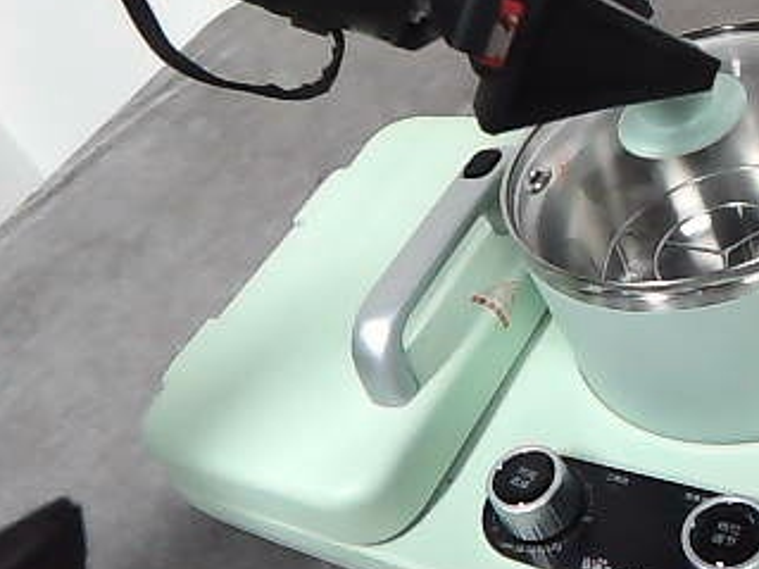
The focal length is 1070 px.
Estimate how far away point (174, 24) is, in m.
1.234
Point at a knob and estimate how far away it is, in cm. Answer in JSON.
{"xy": [534, 489], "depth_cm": 42.4}
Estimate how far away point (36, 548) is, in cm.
11.0
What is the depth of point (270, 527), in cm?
50.0
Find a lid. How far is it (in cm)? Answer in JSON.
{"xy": [629, 203], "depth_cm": 46.2}
